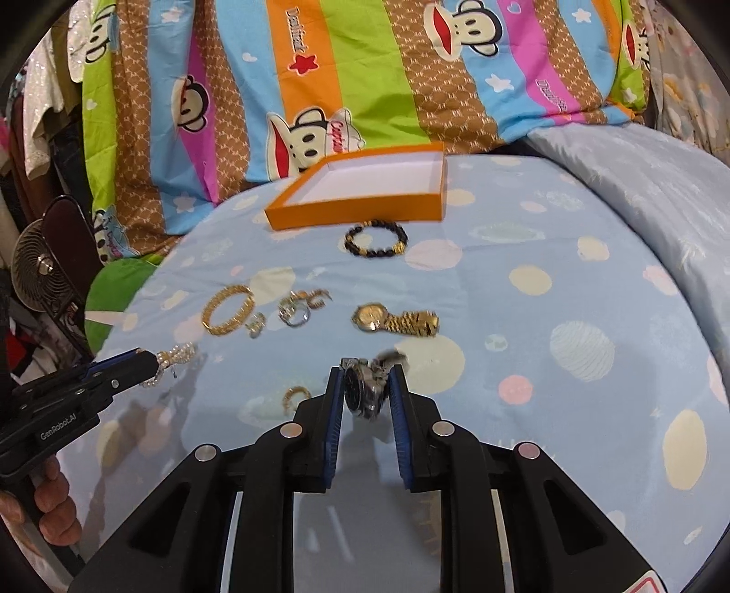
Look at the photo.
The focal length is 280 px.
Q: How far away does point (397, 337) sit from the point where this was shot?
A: Estimated at 18.3 centimetres.
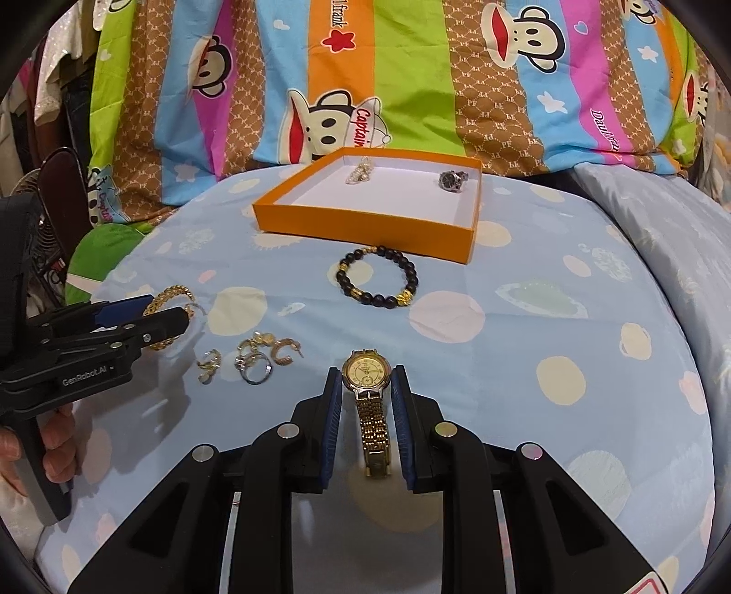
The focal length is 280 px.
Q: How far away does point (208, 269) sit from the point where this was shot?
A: Estimated at 24.1 centimetres.
